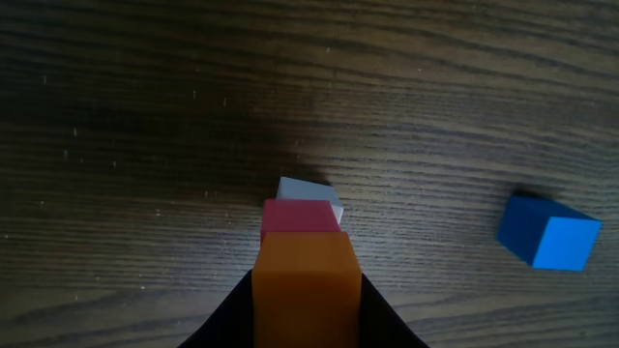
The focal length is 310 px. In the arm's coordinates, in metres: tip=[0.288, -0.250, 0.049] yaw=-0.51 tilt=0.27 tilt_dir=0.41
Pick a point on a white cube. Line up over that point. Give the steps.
White cube: at (311, 189)
Spot straight below the gripper: (303, 290)
Offset right in the picture ≈ 0.008 m
Offset up in the picture ≈ 0.016 m
Picture right, in the arm's axes = (cos(yaw), sin(yaw)) = (cos(-0.51), sin(-0.51)) = (0.873, -0.488)
Picture up, in the arm's axes = (-sin(yaw), cos(yaw)) = (0.488, 0.873)
Move = offset right · picture right + offset up · picture up = 0.008 · (0.873, -0.488) + 0.016 · (0.488, 0.873) = (0.015, 0.010) m
Goal = tip + move = (0.288, -0.250) + (0.015, 0.010) = (0.303, -0.240) m
Length of the move = √(0.015² + 0.010²) = 0.018 m
Lined up before moving (within 0.02 m)? 0.018 < 0.02, so yes
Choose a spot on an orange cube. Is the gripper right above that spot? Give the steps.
Orange cube: at (307, 280)
Spot straight below the gripper: (303, 290)
Offset right in the picture ≈ -0.001 m
Offset up in the picture ≈ 0.014 m
Picture right, in the arm's axes = (cos(yaw), sin(yaw)) = (cos(-0.51), sin(-0.51)) = (0.873, -0.488)
Picture up, in the arm's axes = (-sin(yaw), cos(yaw)) = (0.488, 0.873)
Move = offset right · picture right + offset up · picture up = -0.001 · (0.873, -0.488) + 0.014 · (0.488, 0.873) = (0.006, 0.013) m
Goal = tip + move = (0.288, -0.250) + (0.006, 0.013) = (0.294, -0.237) m
Length of the move = √(0.006² + 0.013²) = 0.014 m
Lined up (within 0.02 m)? 0.014 < 0.02, so yes
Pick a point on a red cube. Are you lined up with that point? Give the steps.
Red cube: at (300, 217)
Spot straight below the gripper: (303, 290)
Offset right in the picture ≈ 0.000 m
Offset up in the picture ≈ 0.016 m
Picture right, in the arm's axes = (cos(yaw), sin(yaw)) = (cos(-0.51), sin(-0.51)) = (0.873, -0.488)
Picture up, in the arm's axes = (-sin(yaw), cos(yaw)) = (0.488, 0.873)
Move = offset right · picture right + offset up · picture up = 0.000 · (0.873, -0.488) + 0.016 · (0.488, 0.873) = (0.008, 0.014) m
Goal = tip + move = (0.288, -0.250) + (0.008, 0.014) = (0.296, -0.236) m
Length of the move = √(0.008² + 0.014²) = 0.016 m
Lined up (within 0.02 m)? 0.016 < 0.02, so yes
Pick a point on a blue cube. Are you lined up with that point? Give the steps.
Blue cube: at (548, 230)
Spot straight below the gripper: (303, 290)
Offset right in the picture ≈ 0.112 m
Offset up in the picture ≈ 0.000 m
Picture right, in the arm's axes = (cos(yaw), sin(yaw)) = (cos(-0.51), sin(-0.51)) = (0.873, -0.488)
Picture up, in the arm's axes = (-sin(yaw), cos(yaw)) = (0.488, 0.873)
Move = offset right · picture right + offset up · picture up = 0.112 · (0.873, -0.488) + 0.000 · (0.488, 0.873) = (0.098, -0.055) m
Goal = tip + move = (0.288, -0.250) + (0.098, -0.055) = (0.386, -0.305) m
Length of the move = √(0.098² + (-0.055)²) = 0.112 m
Lined up (within 0.02 m)? 0.112 ≥ 0.02, so no
